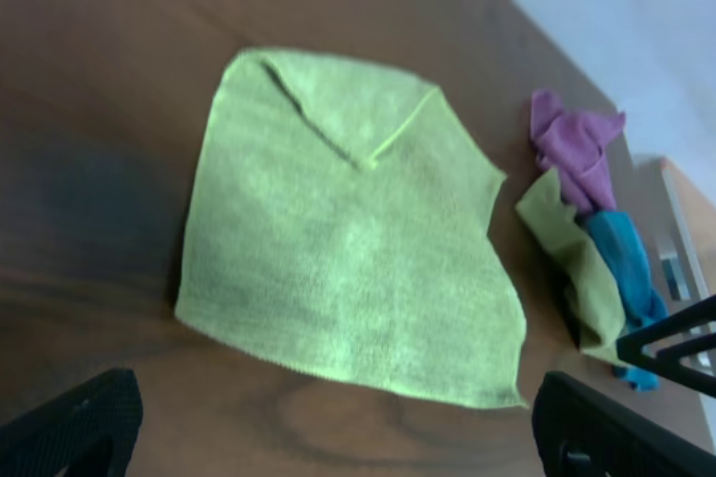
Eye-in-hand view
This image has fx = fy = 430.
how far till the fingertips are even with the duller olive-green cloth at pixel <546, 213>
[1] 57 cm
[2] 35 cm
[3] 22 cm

[2]

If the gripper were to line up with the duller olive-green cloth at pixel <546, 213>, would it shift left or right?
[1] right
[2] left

[1]

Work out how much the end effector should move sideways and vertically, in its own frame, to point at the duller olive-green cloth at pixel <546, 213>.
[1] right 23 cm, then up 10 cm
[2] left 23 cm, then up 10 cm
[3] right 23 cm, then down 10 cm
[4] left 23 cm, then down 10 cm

[3]

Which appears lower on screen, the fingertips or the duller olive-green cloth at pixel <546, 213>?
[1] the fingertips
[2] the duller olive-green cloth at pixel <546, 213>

[1]

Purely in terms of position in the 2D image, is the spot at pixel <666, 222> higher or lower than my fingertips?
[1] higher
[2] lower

[1]

